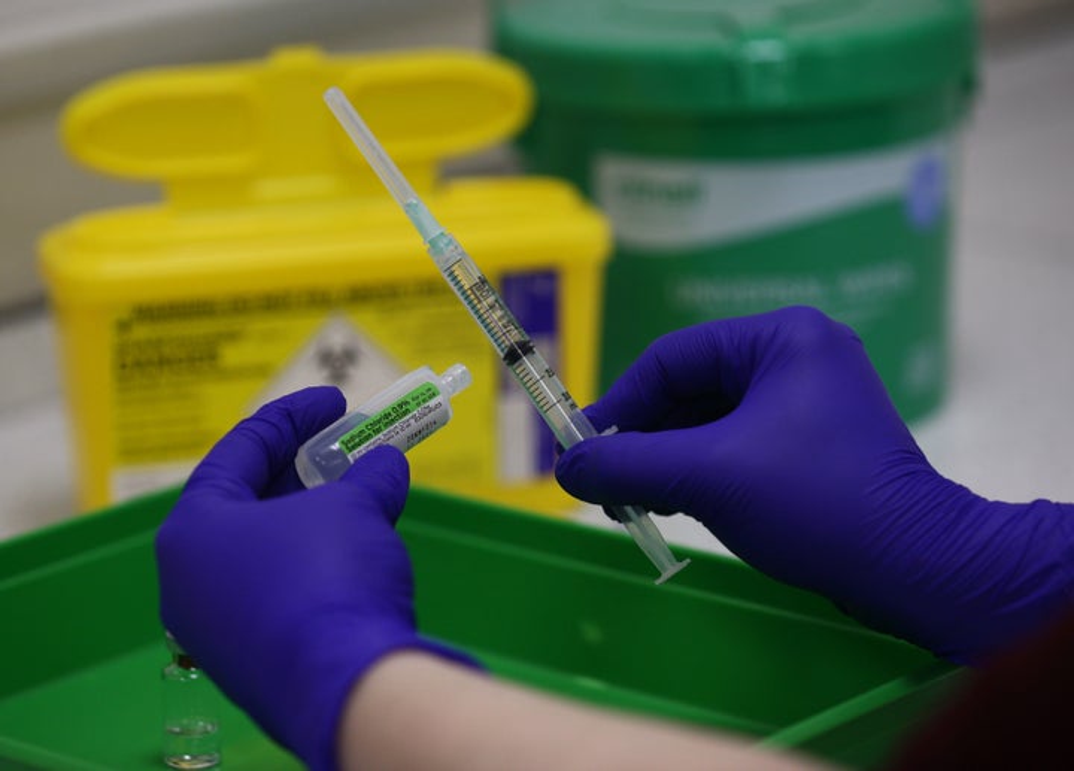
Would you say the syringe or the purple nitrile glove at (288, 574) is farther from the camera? The syringe.
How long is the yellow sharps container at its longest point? 191 millimeters.
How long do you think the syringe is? 169 millimeters.
